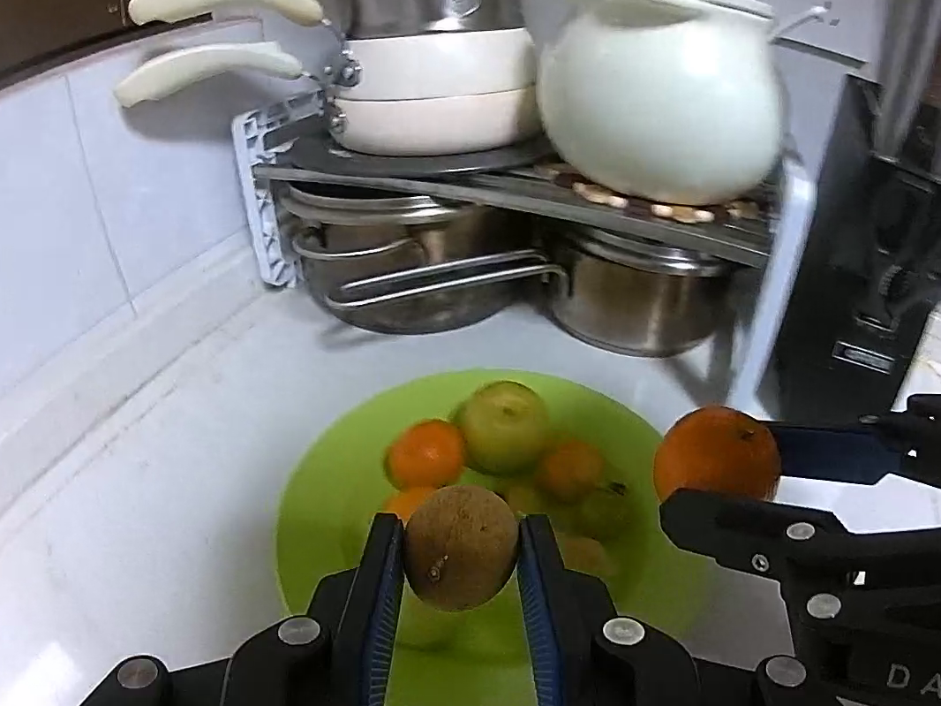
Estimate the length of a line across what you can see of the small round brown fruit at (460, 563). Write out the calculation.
True span ~ 2.8 cm
Endpoints: (460, 483), (460, 611)
Span in pixels = 611 - 483 = 128 px
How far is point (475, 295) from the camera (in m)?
0.402
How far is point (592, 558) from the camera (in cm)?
23.6
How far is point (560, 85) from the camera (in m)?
0.263
